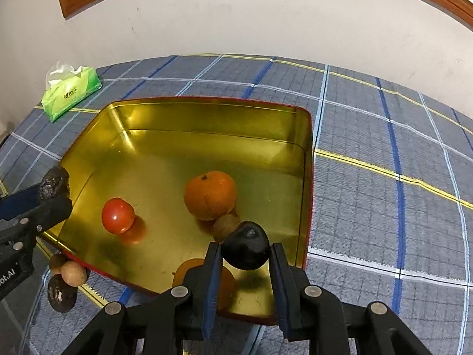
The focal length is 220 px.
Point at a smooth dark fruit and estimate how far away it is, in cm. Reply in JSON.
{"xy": [246, 244], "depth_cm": 11.2}
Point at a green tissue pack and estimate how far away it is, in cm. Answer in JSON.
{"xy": [71, 92], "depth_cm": 31.0}
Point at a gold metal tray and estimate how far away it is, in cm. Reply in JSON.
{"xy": [209, 121], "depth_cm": 22.7}
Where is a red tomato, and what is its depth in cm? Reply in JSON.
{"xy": [117, 216], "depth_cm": 16.1}
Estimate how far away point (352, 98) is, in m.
0.289
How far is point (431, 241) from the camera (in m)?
0.159
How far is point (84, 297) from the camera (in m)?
0.141
